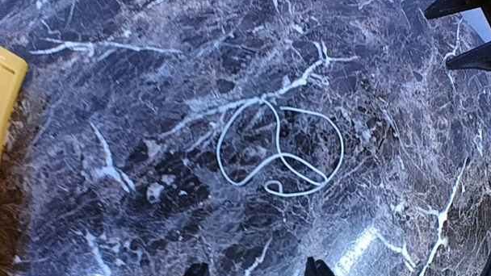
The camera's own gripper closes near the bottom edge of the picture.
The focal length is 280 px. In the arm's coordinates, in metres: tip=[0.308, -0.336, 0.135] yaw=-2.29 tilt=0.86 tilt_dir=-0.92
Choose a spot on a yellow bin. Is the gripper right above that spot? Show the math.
Yellow bin: at (13, 66)
Where the gripper would land: (224, 258)
Error right in the picture ≈ -0.199 m
Error up in the picture ≈ 0.135 m
Picture right, in the arm's axes = (cos(yaw), sin(yaw)) = (cos(-2.29), sin(-2.29)) = (-0.659, -0.752)
Picture up, in the arm's axes = (-sin(yaw), cos(yaw)) = (0.752, -0.659)
Move = error right × picture right + error up × picture up = -0.199 × (-0.659, -0.752) + 0.135 × (0.752, -0.659) = (0.233, 0.061) m
New position = tip + move = (0.308, -0.336) + (0.233, 0.061) = (0.541, -0.275) m
Length of the move = √(0.233² + 0.061²) = 0.241 m
Lined up (within 0.02 m)? 0.241 ≥ 0.02, so no
